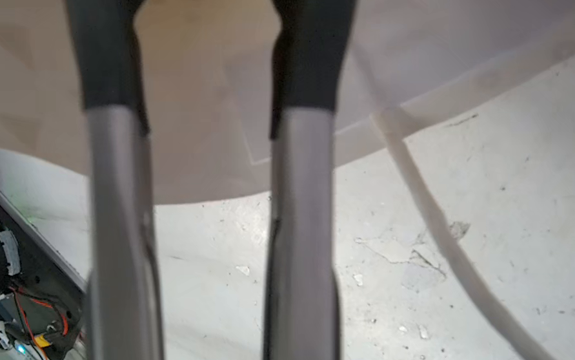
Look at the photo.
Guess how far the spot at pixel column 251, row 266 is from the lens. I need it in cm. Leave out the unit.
26.0
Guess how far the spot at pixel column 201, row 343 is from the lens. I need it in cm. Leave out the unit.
28.1
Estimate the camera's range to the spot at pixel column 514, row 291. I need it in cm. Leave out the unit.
21.6
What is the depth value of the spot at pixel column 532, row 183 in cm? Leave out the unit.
20.8
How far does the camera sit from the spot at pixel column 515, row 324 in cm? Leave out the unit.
21.7
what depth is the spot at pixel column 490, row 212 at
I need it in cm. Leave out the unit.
21.5
